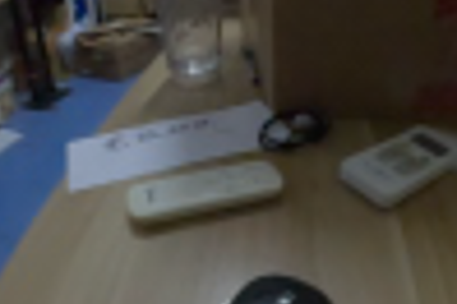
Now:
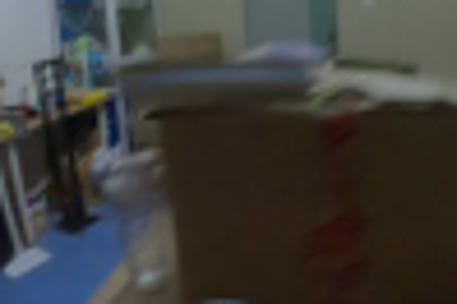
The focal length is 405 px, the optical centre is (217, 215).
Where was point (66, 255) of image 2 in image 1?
[38, 131]
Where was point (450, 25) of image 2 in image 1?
out of view
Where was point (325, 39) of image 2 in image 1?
out of view
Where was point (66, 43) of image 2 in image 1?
out of view
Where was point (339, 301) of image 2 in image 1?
out of view
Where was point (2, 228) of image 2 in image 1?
out of view
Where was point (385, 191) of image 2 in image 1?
out of view
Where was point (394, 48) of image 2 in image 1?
out of view
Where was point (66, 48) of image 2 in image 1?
out of view
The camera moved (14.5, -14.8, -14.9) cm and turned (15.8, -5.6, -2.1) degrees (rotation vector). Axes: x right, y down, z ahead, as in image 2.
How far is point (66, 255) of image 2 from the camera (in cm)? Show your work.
In image 1: (38, 131)
Lens distortion: too large to triangulate
Estimated depth: about 227.6 cm
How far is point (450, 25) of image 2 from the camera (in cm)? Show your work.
In image 1: out of view, so can't triangulate
Estimated depth: about 280.6 cm
